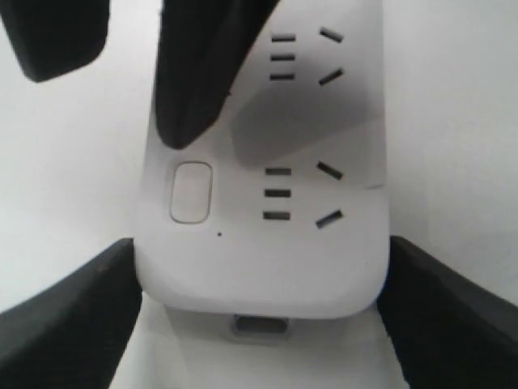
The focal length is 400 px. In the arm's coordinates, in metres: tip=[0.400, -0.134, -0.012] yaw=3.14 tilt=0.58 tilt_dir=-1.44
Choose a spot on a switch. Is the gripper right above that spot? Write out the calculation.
Switch: pixel (193, 176)
Where the gripper would land: (262, 282)
Offset right in the image ≈ -0.020 m
Offset up in the image ≈ 0.030 m
Image right, in the arm's axes = (cos(yaw), sin(yaw)) = (cos(3.14), sin(3.14)) = (-1.000, 0.002)
Image up, in the arm's axes = (-sin(yaw), cos(yaw)) = (-0.002, -1.000)
Move = offset right × image right + offset up × image up = -0.020 × (-1.000, 0.002) + 0.030 × (-0.002, -1.000) = (0.020, -0.030) m
Goal = tip + move = (0.400, -0.134) + (0.020, -0.030) = (0.420, -0.164) m
Distance to move = √(0.020² + (-0.030)²) = 0.036 m
Lined up (within 0.02 m)? 0.036 ≥ 0.02, so no
